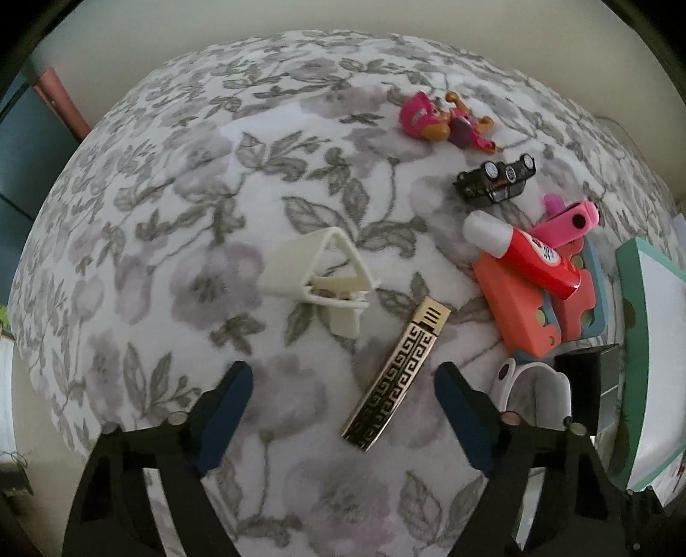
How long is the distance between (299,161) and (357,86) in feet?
0.414

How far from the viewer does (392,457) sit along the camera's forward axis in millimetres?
113

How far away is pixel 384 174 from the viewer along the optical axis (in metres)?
0.173

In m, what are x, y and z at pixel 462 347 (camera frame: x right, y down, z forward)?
(0.066, 0.038, 0.131)

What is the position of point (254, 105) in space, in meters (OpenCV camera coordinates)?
(-0.089, -0.179, 0.217)

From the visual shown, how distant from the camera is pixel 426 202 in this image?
0.536 ft

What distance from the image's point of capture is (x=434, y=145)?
183 millimetres

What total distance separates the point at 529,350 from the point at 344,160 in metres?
0.171

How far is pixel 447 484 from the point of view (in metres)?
0.104

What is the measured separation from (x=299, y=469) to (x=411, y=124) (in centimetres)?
23.7

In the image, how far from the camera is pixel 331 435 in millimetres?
119

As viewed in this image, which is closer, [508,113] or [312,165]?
[312,165]

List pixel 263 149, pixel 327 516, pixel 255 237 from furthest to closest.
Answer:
pixel 263 149 > pixel 255 237 > pixel 327 516

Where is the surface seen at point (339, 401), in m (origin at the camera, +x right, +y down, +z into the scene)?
(-0.002, 0.063, 0.125)

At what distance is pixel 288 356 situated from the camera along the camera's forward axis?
0.440 feet

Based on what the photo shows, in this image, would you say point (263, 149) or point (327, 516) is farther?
point (263, 149)

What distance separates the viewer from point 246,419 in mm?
122

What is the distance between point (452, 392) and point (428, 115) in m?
0.179

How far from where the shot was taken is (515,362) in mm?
112

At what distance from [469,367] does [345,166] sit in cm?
15.3

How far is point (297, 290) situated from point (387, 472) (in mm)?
106

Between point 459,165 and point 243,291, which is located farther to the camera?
point 459,165

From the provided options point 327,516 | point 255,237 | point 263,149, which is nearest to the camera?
point 327,516
